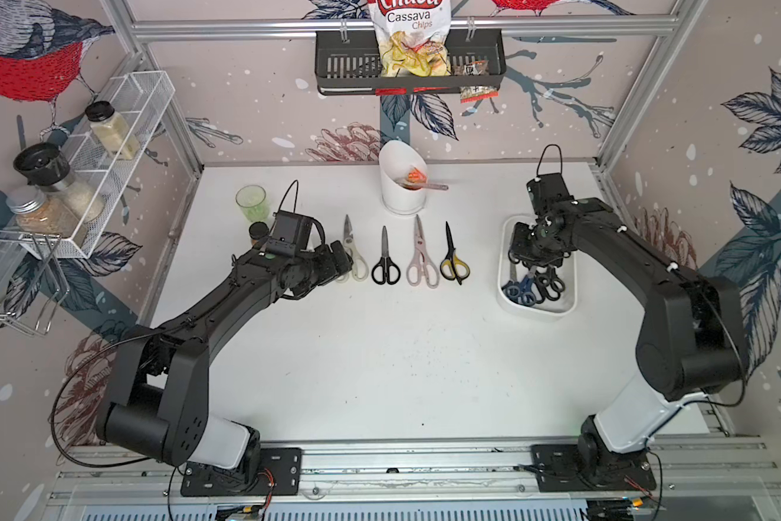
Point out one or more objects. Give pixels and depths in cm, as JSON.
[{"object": "pink kitchen scissors", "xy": [423, 272], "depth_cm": 100.3}, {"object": "small black scissors", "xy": [387, 272], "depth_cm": 100.0}, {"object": "white utensil holder cup", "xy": [404, 175], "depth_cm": 112.6}, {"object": "blue handled scissors", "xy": [521, 292], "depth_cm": 94.8}, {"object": "green plastic cup", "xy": [255, 196], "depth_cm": 110.0}, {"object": "orange utensil in cup", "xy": [416, 180], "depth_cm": 108.6}]
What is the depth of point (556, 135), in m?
1.243
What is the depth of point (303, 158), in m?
1.267
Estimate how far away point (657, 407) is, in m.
0.530
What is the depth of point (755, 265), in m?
0.786
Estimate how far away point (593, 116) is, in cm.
119.9
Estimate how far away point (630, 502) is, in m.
0.712
